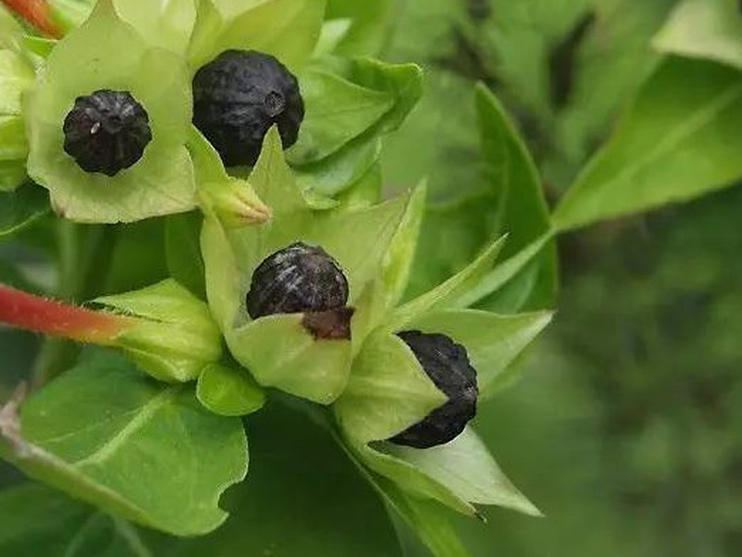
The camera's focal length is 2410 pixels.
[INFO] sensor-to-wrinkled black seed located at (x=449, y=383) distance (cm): 17.9
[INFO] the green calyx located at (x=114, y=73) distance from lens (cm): 18.0
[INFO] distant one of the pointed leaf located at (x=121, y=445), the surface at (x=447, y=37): surface at (x=447, y=37)
